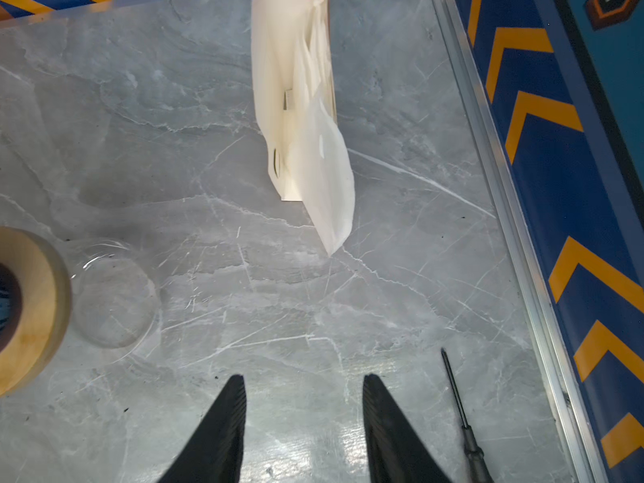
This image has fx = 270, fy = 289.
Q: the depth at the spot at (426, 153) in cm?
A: In camera coordinates, the spot at (426, 153) has a depth of 31.0 cm.
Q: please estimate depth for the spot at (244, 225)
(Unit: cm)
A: In camera coordinates, the spot at (244, 225) has a depth of 29.1 cm.
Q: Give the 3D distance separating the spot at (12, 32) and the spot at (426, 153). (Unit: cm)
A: The spot at (12, 32) and the spot at (426, 153) sit about 52.5 cm from each other.
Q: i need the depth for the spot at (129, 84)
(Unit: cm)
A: The depth of the spot at (129, 84) is 30.7 cm.
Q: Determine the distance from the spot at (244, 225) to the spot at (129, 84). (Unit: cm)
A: The 3D distance between the spot at (244, 225) and the spot at (129, 84) comes to 21.6 cm.
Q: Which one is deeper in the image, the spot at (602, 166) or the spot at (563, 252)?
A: Of the spot at (563, 252) and the spot at (602, 166), the more distant from the viewpoint is the spot at (563, 252).
